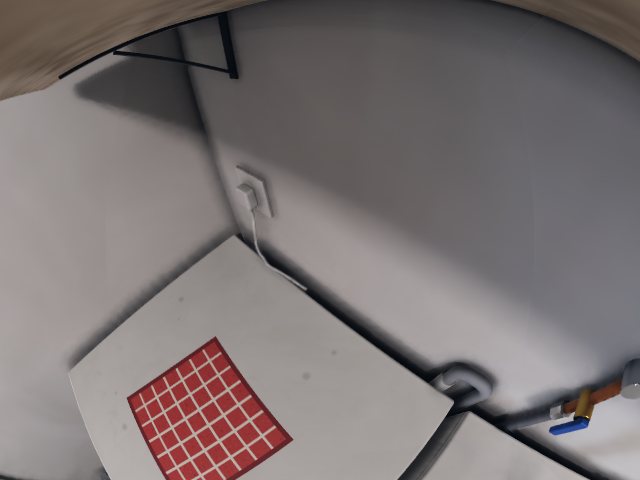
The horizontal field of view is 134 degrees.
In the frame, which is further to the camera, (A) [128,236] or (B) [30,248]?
(A) [128,236]

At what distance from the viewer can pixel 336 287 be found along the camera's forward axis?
488 mm

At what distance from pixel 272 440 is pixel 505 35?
53.2 cm

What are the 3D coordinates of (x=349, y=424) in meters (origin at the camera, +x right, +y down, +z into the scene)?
(0.046, 0.288, 0.357)

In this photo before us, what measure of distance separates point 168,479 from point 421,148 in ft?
1.936

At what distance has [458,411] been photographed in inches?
17.61

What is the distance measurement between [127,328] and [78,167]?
358mm

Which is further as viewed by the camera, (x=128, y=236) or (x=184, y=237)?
(x=184, y=237)

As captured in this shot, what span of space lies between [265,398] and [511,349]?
372 mm

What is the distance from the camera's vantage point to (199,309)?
512 mm

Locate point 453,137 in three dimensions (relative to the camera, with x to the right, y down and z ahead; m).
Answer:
(0.100, -0.077, 0.178)

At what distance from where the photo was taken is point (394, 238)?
11.71 inches

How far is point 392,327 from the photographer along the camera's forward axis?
1.405 ft

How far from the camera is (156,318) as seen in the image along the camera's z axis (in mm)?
498

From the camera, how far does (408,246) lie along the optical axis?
288 millimetres

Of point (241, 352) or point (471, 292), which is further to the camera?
point (241, 352)

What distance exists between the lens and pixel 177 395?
1.279 feet

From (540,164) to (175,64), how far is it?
53.2 cm

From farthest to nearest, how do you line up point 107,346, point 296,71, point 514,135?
point 107,346 → point 296,71 → point 514,135

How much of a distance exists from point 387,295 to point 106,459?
0.615 metres

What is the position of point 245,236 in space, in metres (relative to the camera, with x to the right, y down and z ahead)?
(-0.197, -0.009, 0.705)

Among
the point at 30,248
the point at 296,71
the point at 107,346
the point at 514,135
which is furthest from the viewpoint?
the point at 107,346

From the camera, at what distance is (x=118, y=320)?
0.511m
